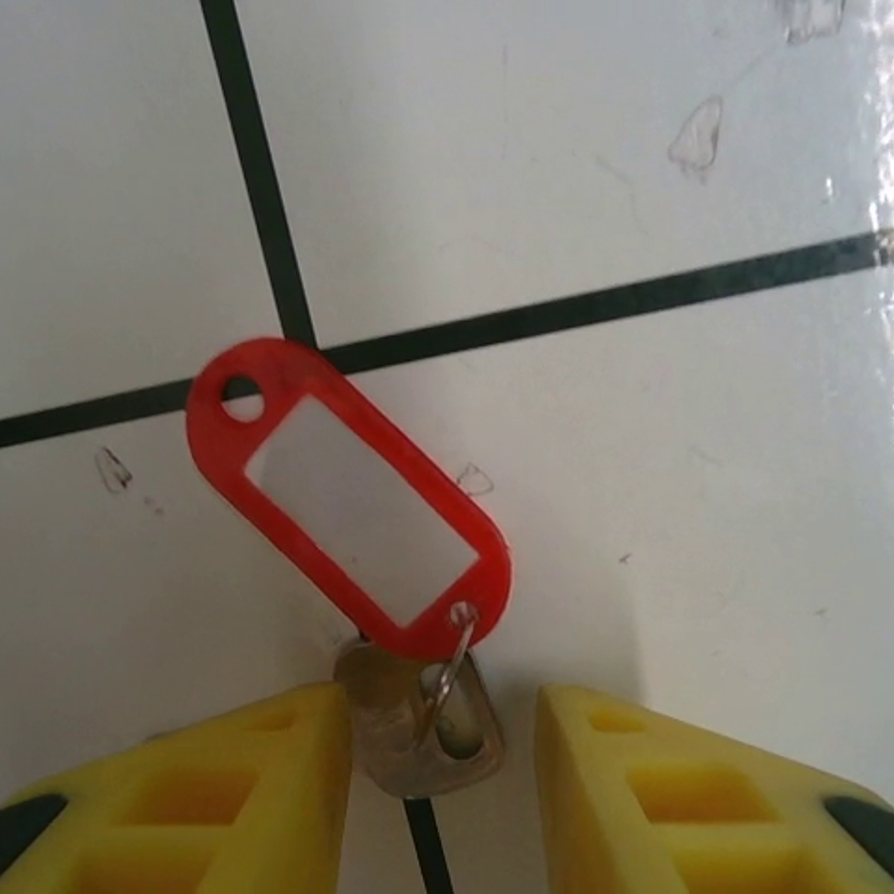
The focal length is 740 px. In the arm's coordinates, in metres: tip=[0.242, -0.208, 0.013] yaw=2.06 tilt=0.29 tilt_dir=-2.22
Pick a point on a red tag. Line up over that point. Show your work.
Red tag: at (347, 500)
Spot straight below the gripper: (447, 697)
Offset right in the picture ≈ -0.013 m
Offset up in the picture ≈ 0.027 m
Picture right, in the arm's axes = (cos(yaw), sin(yaw)) = (cos(2.06), sin(2.06)) = (-0.470, 0.883)
Picture up, in the arm's axes = (-sin(yaw), cos(yaw)) = (-0.883, -0.470)
Move = offset right × picture right + offset up × picture up = -0.013 × (-0.470, 0.883) + 0.027 × (-0.883, -0.470) = (-0.018, -0.024) m
New position = tip + move = (0.242, -0.208) + (-0.018, -0.024) = (0.224, -0.232) m
Length of the move = √((-0.018)² + (-0.024)²) = 0.030 m
Lined up before the move (within 0.02 m)? 0.030 ≥ 0.02, so no
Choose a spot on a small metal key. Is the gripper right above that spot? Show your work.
Small metal key: at (399, 717)
Spot straight below the gripper: (447, 697)
Offset right in the picture ≈ -0.006 m
Offset up in the picture ≈ -0.003 m
Picture right, in the arm's axes = (cos(yaw), sin(yaw)) = (cos(2.06), sin(2.06)) = (-0.470, 0.883)
Picture up, in the arm's axes = (-sin(yaw), cos(yaw)) = (-0.883, -0.470)
Move = offset right × picture right + offset up × picture up = -0.006 × (-0.470, 0.883) + (-0.003) × (-0.883, -0.470) = (0.005, -0.004) m
New position = tip + move = (0.242, -0.208) + (0.005, -0.004) = (0.247, -0.212) m
Length of the move = √(0.005² + (-0.004)²) = 0.006 m
Lined up (within 0.02 m)? 0.006 < 0.02, so yes
